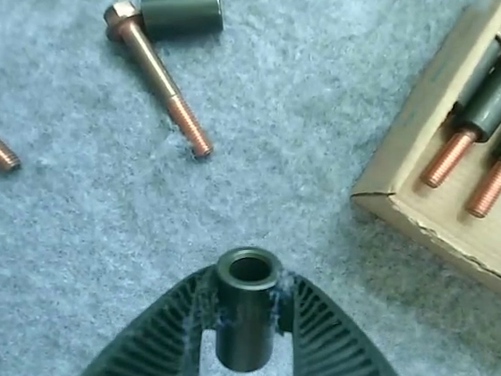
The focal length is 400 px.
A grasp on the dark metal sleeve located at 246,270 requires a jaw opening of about 17 millimetres.
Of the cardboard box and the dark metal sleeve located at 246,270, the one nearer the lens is the dark metal sleeve.
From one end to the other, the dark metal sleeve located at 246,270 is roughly 39 millimetres.
